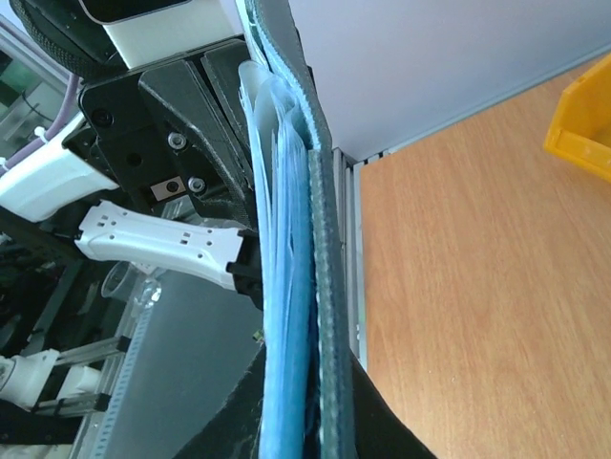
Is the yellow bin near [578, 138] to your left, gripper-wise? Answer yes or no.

no

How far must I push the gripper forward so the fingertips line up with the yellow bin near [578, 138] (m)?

The yellow bin near [578, 138]: 0.313 m.

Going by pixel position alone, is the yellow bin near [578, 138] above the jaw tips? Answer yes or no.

Yes.

